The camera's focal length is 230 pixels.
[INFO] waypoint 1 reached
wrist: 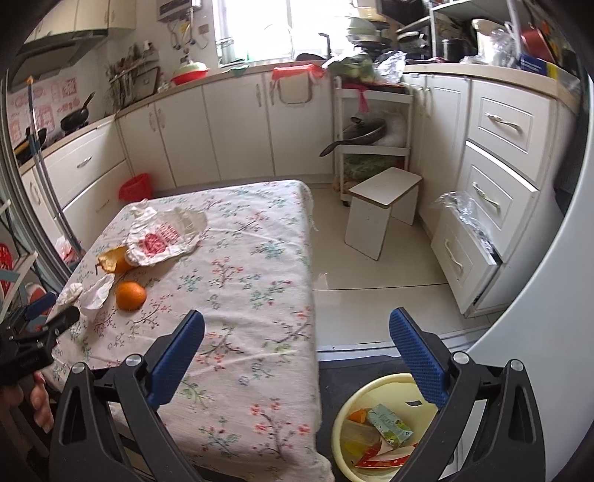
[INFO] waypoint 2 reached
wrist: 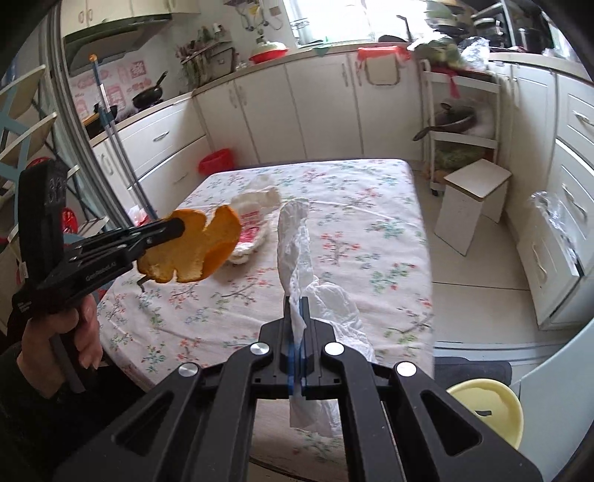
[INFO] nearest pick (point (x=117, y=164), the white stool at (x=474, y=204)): white stool at (x=474, y=204)
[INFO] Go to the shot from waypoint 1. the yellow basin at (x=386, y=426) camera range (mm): 375
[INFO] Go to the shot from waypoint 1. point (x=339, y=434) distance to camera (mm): 261
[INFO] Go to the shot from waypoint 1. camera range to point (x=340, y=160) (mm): 1058
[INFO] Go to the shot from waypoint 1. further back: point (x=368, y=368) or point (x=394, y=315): point (x=368, y=368)
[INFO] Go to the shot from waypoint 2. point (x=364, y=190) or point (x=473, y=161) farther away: point (x=473, y=161)
